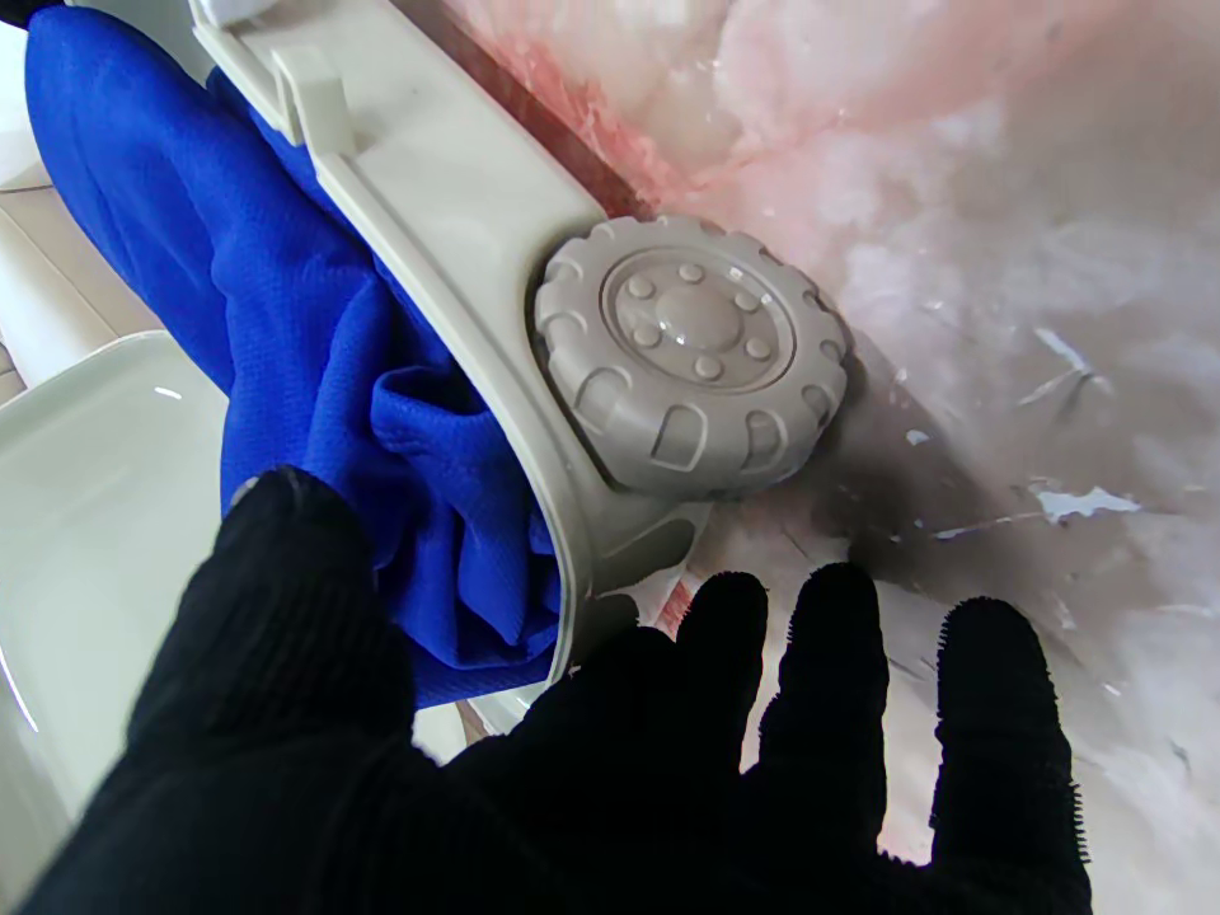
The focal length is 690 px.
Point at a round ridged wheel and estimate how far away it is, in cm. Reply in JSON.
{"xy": [693, 334], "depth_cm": 11.1}
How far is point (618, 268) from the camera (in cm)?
11.6
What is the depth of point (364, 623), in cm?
7.0
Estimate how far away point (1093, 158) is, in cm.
9.2
